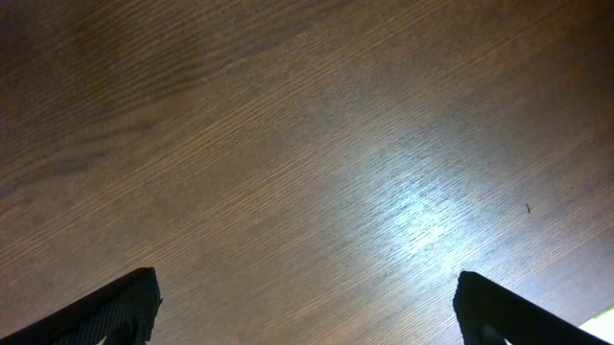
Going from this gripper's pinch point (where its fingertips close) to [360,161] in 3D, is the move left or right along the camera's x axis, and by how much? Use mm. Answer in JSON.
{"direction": "right", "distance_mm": 42}

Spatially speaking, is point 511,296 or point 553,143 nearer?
point 511,296

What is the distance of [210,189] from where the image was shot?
22.3cm

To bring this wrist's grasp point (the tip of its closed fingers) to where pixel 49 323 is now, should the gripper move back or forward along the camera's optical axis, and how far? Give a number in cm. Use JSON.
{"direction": "back", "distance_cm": 3.4}

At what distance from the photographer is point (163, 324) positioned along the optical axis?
0.806 feet

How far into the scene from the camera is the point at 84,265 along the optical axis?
0.737 ft

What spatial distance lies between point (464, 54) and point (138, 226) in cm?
26.7

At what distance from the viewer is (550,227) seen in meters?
0.274

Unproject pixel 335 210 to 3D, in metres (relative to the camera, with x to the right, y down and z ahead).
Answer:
(0.024, 0.030, 0.241)

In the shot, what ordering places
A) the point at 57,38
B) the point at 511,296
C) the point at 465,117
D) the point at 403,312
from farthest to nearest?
the point at 403,312 → the point at 465,117 → the point at 57,38 → the point at 511,296

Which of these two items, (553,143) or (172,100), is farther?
(553,143)

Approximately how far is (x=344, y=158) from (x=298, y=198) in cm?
4.6

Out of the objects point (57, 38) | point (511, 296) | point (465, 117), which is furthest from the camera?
point (465, 117)

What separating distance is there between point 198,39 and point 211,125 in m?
0.055

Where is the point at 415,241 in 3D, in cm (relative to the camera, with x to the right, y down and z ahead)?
(9.3, 5.8, 25.8)

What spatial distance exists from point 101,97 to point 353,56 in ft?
0.550

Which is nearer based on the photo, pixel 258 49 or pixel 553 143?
pixel 258 49

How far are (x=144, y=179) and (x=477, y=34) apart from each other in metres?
0.257

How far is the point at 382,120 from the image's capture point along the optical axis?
0.747 ft

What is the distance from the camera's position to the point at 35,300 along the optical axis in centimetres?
22.6

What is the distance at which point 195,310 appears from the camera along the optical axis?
0.808ft

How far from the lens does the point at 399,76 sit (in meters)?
0.221

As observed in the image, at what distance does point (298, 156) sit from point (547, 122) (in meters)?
0.203

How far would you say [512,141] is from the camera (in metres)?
0.247

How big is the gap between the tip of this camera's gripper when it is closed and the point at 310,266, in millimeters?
161

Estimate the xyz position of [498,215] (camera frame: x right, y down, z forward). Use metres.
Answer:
(0.165, 0.037, 0.263)

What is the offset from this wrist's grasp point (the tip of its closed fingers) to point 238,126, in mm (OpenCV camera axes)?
(-45, -66, 120)
